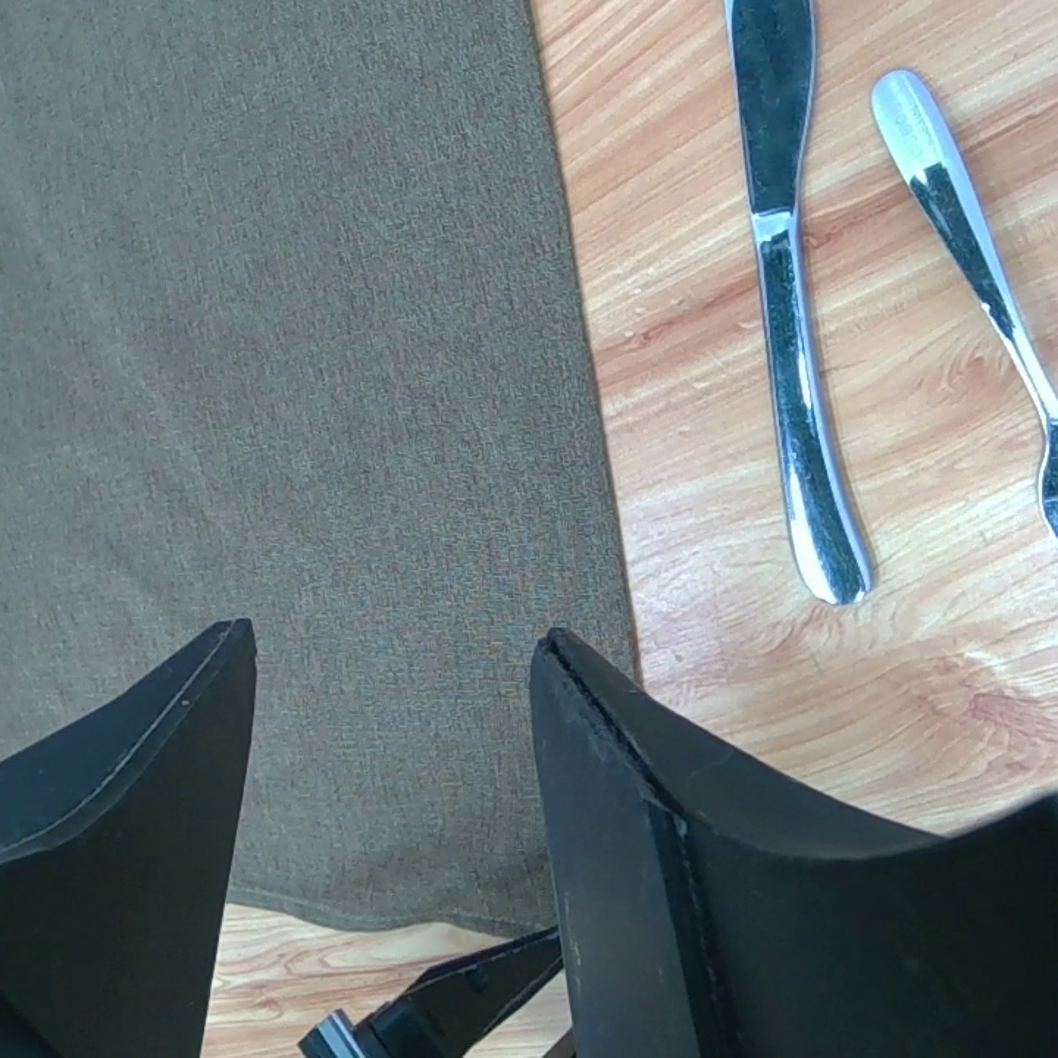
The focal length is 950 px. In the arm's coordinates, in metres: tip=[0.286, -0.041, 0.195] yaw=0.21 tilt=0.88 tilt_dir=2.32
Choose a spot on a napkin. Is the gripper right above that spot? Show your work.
Napkin: pixel (215, 332)
Going straight down, the gripper lands at: (705, 499)
Offset right in the picture ≈ -0.205 m
Offset up in the picture ≈ 0.059 m
Picture right, in the arm's axes = (cos(yaw), sin(yaw)) = (cos(0.21), sin(0.21)) = (0.978, 0.208)
Picture up, in the arm's axes = (-sin(yaw), cos(yaw)) = (-0.208, 0.978)
Move = offset right × picture right + offset up × picture up = -0.205 × (0.978, 0.208) + 0.059 × (-0.208, 0.978) = (-0.213, 0.015) m
New position = tip + move = (0.286, -0.041) + (-0.213, 0.015) = (0.073, -0.026) m
Length of the move = √((-0.213)² + 0.015²) = 0.214 m
Lined up (within 0.02 m)? 0.214 ≥ 0.02, so no
